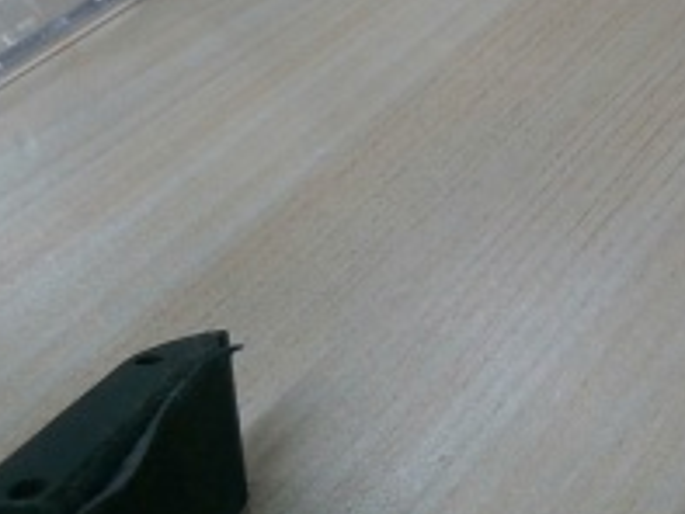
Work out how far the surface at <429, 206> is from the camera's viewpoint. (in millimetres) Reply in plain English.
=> From the lens, the surface at <429, 206> is about 137 mm away.
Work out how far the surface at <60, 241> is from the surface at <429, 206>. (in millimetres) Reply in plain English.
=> The direct distance between the surface at <60, 241> and the surface at <429, 206> works out to 65 mm.
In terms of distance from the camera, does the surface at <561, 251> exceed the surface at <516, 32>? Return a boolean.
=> False
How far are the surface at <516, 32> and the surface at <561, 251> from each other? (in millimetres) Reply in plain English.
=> The distance separating the surface at <516, 32> and the surface at <561, 251> is roughly 56 mm.
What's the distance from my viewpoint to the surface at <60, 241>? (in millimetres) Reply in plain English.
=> Seen from the camera, the surface at <60, 241> lies at a depth of 145 mm.
